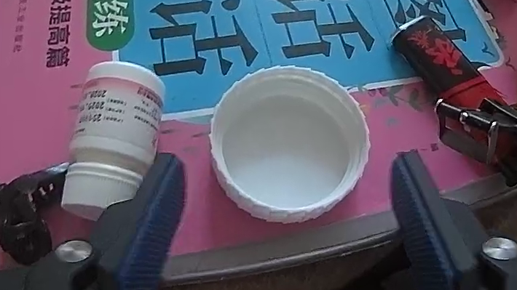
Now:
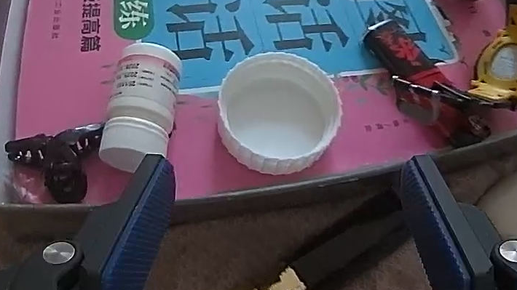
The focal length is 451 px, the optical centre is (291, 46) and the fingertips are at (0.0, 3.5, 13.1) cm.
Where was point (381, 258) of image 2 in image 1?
out of view
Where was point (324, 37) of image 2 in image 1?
[344, 39]
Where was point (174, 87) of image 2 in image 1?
[153, 117]
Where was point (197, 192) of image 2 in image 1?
[190, 247]
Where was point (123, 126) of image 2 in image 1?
[85, 175]
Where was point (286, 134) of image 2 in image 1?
[299, 170]
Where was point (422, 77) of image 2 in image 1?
[465, 89]
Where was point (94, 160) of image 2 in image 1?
[58, 213]
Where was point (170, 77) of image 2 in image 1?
[147, 106]
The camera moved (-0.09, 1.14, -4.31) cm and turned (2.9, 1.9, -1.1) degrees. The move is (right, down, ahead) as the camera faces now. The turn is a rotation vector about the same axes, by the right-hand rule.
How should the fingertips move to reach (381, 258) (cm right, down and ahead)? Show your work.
In image 1: out of view, so can't triangulate
Depth by eye ≈ 17.1 cm
Right of the camera ≈ 3.8 cm
Down from the camera ≈ 8.9 cm
Offset = (right, down, depth) − fingertips = (3.8, 8.9, 17.1) − (0.0, 3.5, 13.1) = (3.8, 5.4, 4.0) cm
Between the fingers? no
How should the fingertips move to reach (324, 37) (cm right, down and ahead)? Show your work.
In image 1: (344, 39)
Lens distortion: small
Corrected for the turn = (344, 39) rotated by (-2.9, -1.9, 1.1) degrees = (329, 63)
Shift in y = 63 − 37 = 26 px
Pixels from centre = 63 − 46 = 17 px
Depth = (focal length × move down − pixels from centre × move ahead) / shift = (451 × 1.14 − 17 × (-4.31)) / 26 = (514.14 − (-73.27)) / 26 = 587.41 / 26 = 22.6 cm
Right of the camera = (x − centre x) × depth / focal length = (324 − 291) × 22.6 / 451 = 1.7 cm
Down from the camera = (y − centre y) × depth / focal length = (37 − 46) × 22.6 / 451 = -0.5 cm
Offset = (right, down, depth) − fingertips = (1.7, -0.5, 22.6) − (0.0, 3.5, 13.1) = (1.7, -4.0, 9.5) cm
Between the fingers? no
